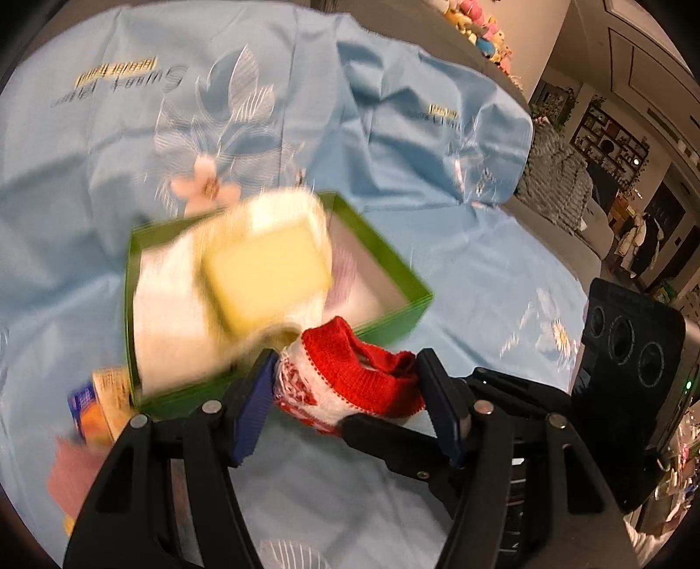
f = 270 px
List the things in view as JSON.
["green box", "yellow block", "white cloth", "red and white knitted item", "blue floral sheet", "black gripper", "pink cloth", "plush toys", "wall shelf"]
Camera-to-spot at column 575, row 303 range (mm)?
474 millimetres
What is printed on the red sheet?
The sheet is blue, not red, and it has flowers, leaves and lettering on it.
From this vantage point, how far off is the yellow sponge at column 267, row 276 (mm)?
184 millimetres
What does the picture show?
A black gripper holds a red and white knitted item by a green open box containing a white cloth and a yellow block, on a blue floral sheet.
